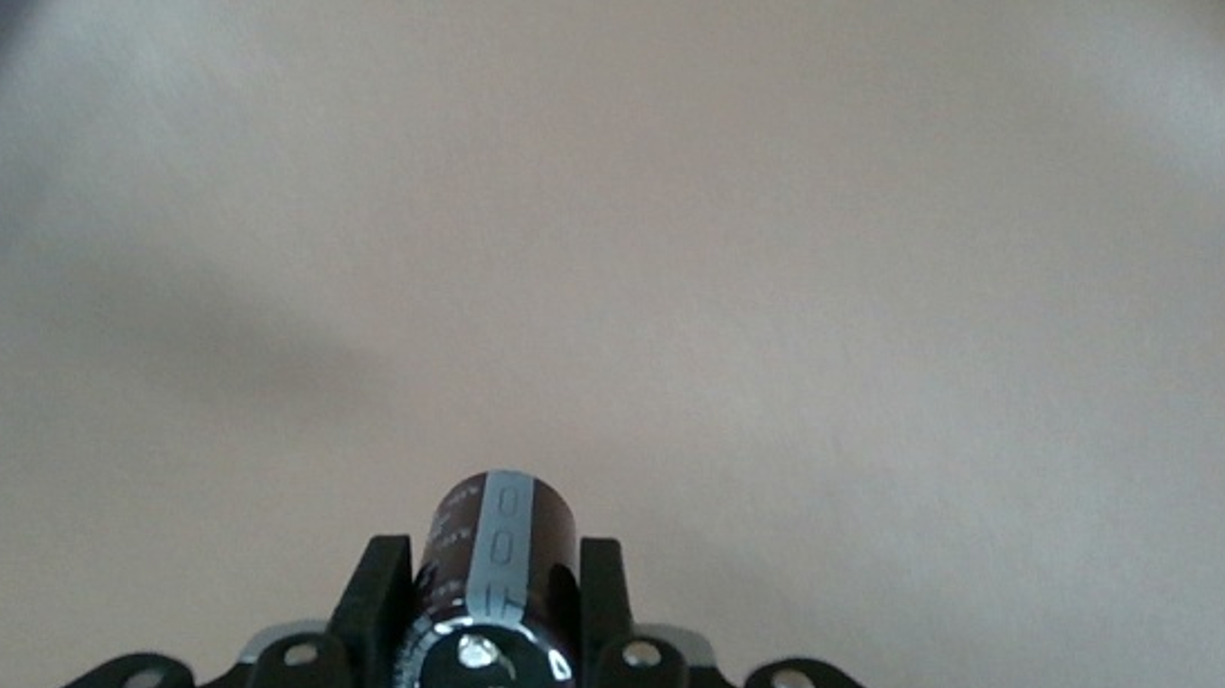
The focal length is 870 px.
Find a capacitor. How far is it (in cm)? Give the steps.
Pixel: (487, 668)
Endpoints: (417, 614), (576, 614)
Apparent size = 576 − 417 = 159 px
True size ≈ 2.5 cm
Distance = focal length × true size / apparent size = 870 × 2.5 / 159 = 13.7 cm
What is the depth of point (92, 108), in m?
0.287
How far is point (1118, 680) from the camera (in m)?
0.314
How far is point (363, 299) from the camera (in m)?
0.294
